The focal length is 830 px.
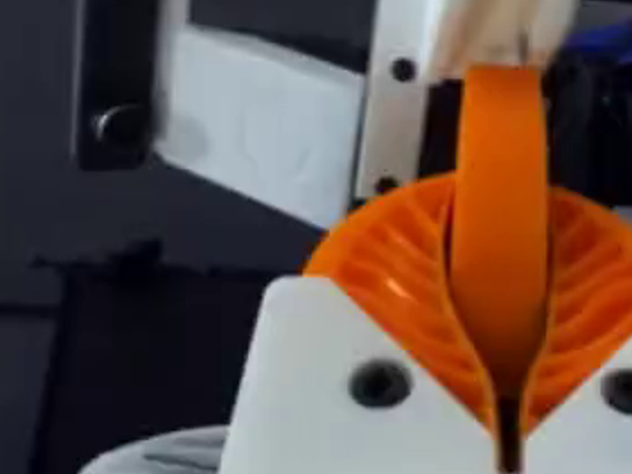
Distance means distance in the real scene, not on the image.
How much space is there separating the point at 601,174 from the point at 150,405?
1.754m

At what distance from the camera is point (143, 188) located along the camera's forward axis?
94.52 inches

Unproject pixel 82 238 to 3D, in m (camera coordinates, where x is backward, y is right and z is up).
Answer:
(-2.395, -0.609, 0.004)

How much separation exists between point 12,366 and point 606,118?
2.174m

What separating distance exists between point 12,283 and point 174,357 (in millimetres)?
592

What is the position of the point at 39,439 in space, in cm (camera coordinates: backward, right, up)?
(-206.3, -60.2, -44.7)

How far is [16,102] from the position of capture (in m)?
2.475

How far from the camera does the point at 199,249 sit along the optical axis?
2.356 m

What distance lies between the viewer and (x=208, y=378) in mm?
2039

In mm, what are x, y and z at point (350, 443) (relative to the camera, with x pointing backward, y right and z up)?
(-120, 5, -29)

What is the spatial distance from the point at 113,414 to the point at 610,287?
200.2 centimetres

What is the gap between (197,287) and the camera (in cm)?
209.3

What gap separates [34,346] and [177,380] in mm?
505

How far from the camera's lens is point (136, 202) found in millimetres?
2397

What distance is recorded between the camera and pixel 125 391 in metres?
2.056

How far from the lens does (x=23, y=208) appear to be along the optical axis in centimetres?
242.4

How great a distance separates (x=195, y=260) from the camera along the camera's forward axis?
2348 millimetres

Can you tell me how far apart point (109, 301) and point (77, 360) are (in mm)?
146
